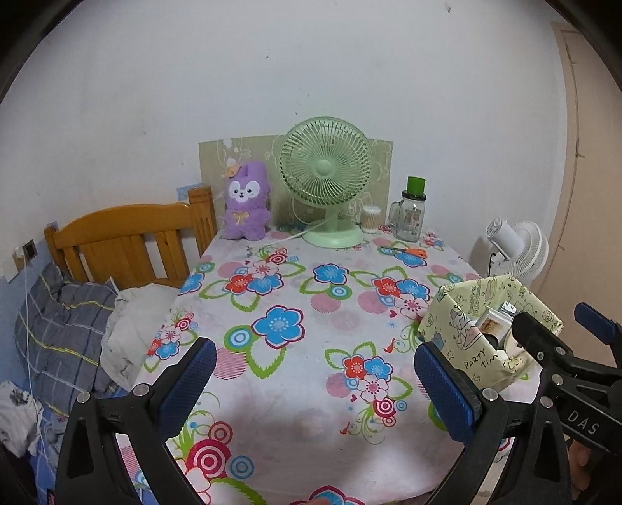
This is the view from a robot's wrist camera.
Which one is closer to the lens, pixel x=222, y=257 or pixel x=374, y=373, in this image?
pixel x=374, y=373
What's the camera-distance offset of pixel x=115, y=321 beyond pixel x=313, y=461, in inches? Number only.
12.7
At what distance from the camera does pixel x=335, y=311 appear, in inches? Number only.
15.9
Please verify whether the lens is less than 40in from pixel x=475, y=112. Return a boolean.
true
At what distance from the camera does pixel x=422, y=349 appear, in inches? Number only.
4.0
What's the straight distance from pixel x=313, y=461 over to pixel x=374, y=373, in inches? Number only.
5.7
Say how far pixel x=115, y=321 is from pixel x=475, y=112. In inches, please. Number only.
53.7
